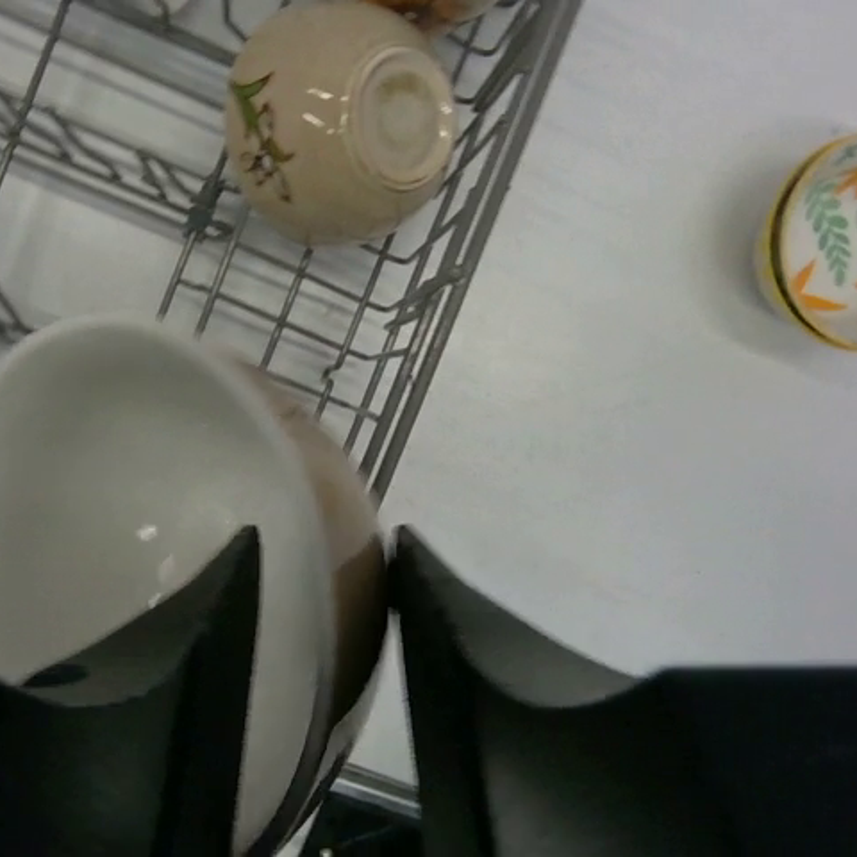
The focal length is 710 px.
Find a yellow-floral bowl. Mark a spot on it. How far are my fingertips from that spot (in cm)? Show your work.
Where the fingertips would meet: at (327, 524), depth: about 14.9 cm
Yellow-floral bowl: at (840, 241), depth: about 42.8 cm
Ahead = object depth - fingertip depth = 42.8 - 14.9 = 27.9 cm
Right of the fingertips: about 31.4 cm
Down from the fingertips: about -14.0 cm
Distance = sqrt(ahead^2 + right^2 + down^2) = sqrt(27.9^2 + 31.4^2 + (-14.0)^2) = 44.3 cm
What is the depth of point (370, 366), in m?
0.435
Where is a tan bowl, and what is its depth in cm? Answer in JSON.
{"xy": [347, 116], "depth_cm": 29.1}
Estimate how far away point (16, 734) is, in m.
0.037
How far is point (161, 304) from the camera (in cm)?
40.7
